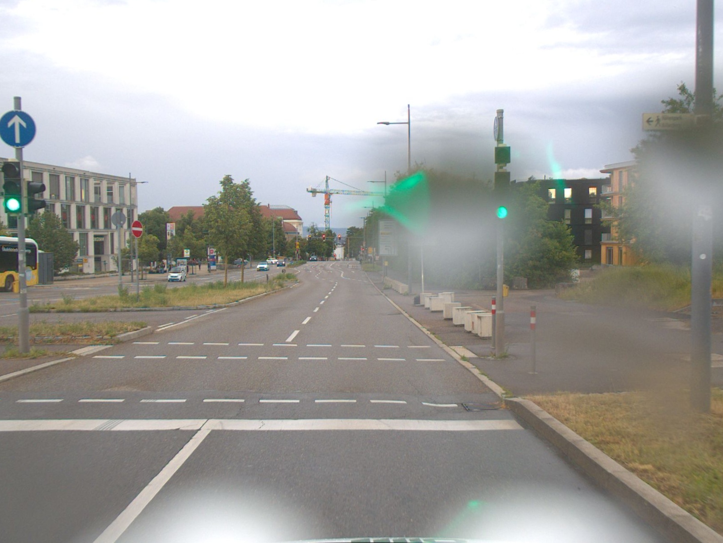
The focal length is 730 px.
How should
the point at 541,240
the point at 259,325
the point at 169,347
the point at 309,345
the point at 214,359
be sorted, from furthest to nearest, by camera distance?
1. the point at 541,240
2. the point at 259,325
3. the point at 309,345
4. the point at 169,347
5. the point at 214,359

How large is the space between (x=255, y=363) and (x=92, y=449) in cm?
568

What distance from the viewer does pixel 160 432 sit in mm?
6799

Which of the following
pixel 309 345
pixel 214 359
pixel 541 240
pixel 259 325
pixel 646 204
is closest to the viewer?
pixel 214 359

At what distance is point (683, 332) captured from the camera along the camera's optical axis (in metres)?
16.1

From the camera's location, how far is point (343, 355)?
44.2 feet

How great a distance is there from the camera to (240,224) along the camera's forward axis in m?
44.3

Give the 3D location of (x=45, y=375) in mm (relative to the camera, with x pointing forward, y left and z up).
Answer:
(10348, 4449, -1395)

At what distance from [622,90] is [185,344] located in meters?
10.1

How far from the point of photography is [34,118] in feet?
40.3

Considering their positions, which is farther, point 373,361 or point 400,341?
point 400,341

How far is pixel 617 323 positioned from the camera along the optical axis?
61.7 ft

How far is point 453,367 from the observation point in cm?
1175

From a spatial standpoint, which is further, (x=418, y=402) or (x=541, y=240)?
(x=541, y=240)

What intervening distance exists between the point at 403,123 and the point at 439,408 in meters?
34.1

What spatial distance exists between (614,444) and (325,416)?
3.03 meters

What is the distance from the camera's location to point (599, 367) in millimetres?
11222

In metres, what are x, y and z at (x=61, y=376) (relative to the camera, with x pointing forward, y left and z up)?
(10.20, 4.17, -1.39)

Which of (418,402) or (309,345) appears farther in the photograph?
(309,345)

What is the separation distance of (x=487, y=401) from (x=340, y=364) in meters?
3.43

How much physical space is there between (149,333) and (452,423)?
1101cm

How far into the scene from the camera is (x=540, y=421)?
24.3 ft

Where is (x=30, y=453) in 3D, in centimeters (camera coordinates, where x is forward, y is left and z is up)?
(595, 268, -140)
